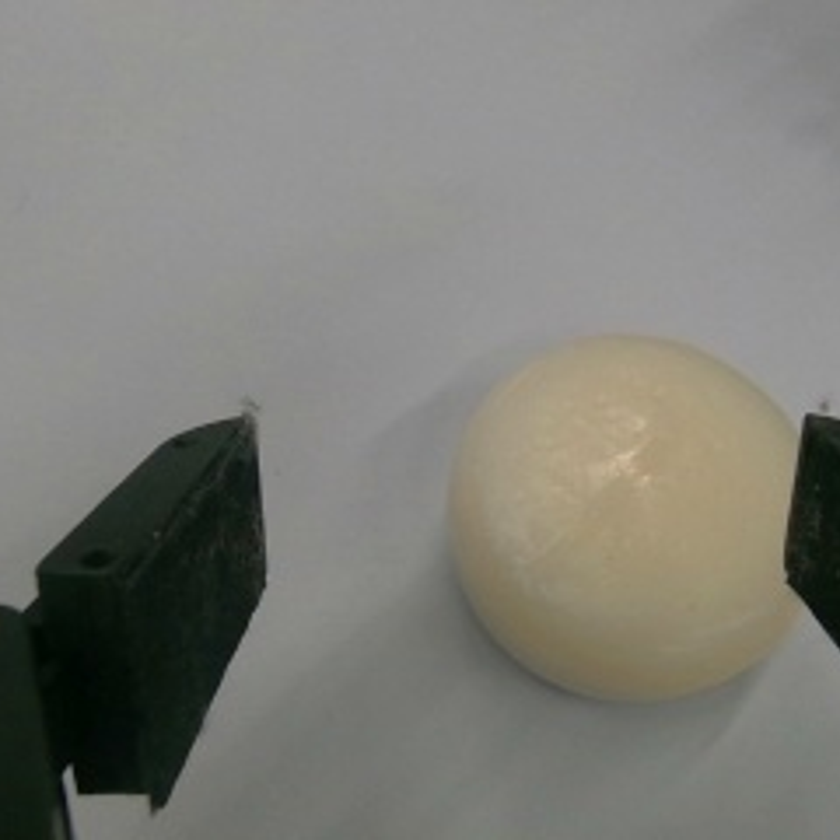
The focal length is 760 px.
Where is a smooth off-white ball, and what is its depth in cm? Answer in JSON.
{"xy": [621, 491], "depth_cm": 12.7}
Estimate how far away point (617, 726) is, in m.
0.141
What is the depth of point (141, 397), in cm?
17.5
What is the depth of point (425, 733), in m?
0.139
